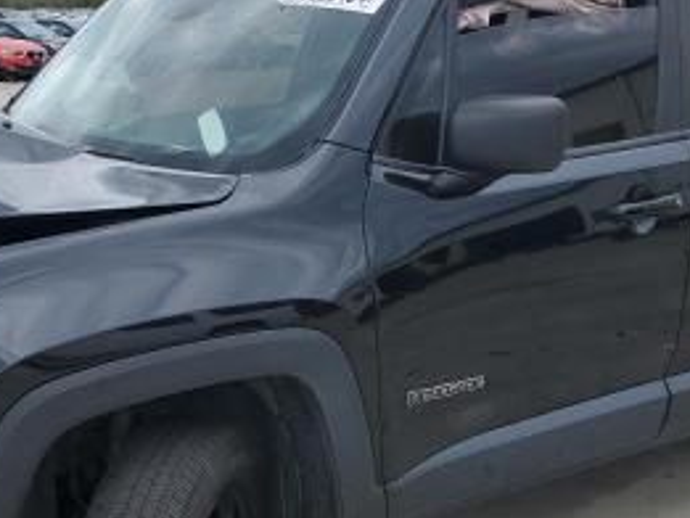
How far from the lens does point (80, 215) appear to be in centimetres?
271

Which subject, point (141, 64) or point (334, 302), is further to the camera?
point (141, 64)

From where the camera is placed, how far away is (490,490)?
10.9 ft

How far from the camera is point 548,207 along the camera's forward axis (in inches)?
131

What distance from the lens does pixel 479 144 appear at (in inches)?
116

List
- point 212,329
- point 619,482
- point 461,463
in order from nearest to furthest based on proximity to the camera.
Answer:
point 212,329, point 461,463, point 619,482

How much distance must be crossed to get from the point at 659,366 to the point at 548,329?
0.51 m

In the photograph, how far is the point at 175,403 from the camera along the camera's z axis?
9.21 feet

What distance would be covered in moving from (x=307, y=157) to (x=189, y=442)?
714 millimetres

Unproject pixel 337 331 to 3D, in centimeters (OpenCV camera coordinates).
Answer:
(-2, 16, 290)

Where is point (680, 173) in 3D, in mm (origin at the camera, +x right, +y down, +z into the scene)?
(912, -230, 3654)

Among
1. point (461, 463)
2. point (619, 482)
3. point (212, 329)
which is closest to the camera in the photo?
point (212, 329)

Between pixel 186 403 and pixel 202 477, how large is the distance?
19 cm

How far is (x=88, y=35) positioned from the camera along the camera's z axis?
403cm

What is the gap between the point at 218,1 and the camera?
362 cm

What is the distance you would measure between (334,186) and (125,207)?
49cm

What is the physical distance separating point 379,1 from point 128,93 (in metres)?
0.75

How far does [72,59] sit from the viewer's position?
3.95 m

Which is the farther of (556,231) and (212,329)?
(556,231)

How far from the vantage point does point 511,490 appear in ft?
11.2

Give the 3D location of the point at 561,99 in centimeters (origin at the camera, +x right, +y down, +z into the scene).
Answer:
(55, -40, 342)

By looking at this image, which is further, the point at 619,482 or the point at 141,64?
the point at 619,482

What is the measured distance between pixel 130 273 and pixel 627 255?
4.83 ft
